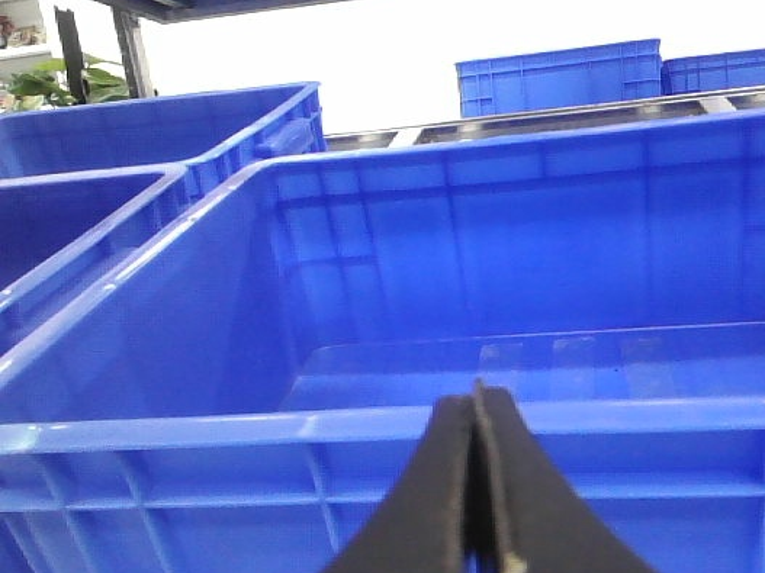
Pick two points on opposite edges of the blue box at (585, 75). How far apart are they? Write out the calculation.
Physical size ≈ 41.7 cm
Opposite edges: (460, 91), (661, 66)
Size in pixels = √((661 − 460)² + (91 − 66)²) = 203 px
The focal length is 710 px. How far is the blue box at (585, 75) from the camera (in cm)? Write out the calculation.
Depth = focal length × physical size / size in pixels = 710 × 41.7 / 203 = 145.8 cm
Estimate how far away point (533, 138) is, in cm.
49.2
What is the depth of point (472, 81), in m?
1.523
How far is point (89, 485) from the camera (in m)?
0.245
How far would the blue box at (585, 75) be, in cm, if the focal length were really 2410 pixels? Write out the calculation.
Depth = focal length × physical size / size in pixels = 2410 × 41.7 / 203 = 495.1 cm
